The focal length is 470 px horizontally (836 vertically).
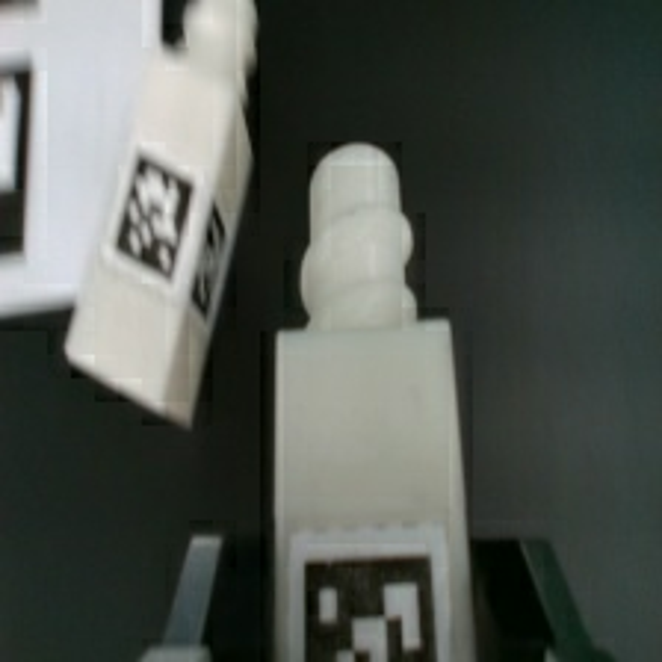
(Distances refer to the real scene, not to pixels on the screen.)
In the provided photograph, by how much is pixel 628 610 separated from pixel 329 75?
151 millimetres

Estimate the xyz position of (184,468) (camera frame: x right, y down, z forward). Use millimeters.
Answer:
(-53, 28, 163)

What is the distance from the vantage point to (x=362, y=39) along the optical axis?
188 millimetres

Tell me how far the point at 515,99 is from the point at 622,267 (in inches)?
2.08

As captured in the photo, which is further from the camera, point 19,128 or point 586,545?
point 19,128

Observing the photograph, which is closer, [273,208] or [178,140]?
[178,140]

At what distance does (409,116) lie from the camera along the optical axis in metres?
0.183

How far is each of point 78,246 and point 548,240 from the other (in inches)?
6.87

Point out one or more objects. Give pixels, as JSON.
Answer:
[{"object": "white leg", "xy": [367, 415]}]

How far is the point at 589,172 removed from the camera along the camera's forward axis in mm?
179

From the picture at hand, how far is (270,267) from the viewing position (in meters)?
0.173

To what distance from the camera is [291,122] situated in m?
0.183

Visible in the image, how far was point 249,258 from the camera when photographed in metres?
0.174

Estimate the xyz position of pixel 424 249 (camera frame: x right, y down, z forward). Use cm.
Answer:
(3.3, -1.6, 17.4)

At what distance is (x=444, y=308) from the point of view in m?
0.171

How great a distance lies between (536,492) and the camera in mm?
161

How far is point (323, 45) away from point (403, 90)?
0.034 metres
